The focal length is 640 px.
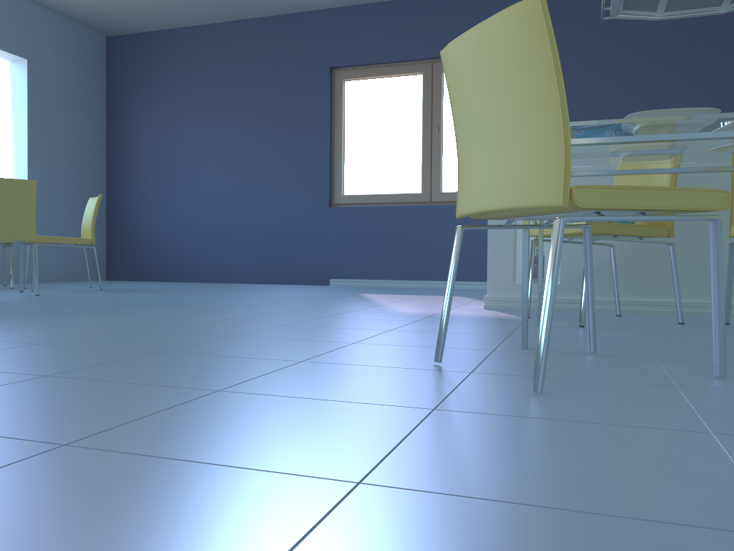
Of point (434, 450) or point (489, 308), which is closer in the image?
point (434, 450)

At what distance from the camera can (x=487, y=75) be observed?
1249mm

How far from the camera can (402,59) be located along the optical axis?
5.52 metres

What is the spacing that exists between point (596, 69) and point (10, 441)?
5120mm

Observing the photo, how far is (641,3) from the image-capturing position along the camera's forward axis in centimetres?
332

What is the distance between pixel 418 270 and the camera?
18.1 feet

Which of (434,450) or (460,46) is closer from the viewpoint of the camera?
(434,450)

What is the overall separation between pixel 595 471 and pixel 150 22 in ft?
21.2

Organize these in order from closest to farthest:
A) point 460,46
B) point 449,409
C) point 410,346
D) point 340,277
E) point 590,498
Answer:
point 590,498 → point 449,409 → point 460,46 → point 410,346 → point 340,277

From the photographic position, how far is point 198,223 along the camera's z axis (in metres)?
6.21

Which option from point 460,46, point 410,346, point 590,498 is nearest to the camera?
point 590,498

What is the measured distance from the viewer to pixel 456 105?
1390mm

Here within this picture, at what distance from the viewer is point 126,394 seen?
1089 millimetres

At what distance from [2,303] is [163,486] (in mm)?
3045

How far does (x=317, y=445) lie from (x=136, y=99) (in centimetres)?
638

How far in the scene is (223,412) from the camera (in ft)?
3.16

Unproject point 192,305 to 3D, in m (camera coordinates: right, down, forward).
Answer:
(-0.88, 0.15, 3.19)

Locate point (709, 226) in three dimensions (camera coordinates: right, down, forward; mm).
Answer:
(688, -98, 1275)

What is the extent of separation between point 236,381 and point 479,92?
75 centimetres

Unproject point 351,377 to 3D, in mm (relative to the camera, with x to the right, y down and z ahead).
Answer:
(-31, 202, 1269)

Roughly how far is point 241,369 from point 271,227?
15.4 feet

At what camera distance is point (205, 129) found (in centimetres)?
617

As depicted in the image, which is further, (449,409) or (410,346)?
(410,346)
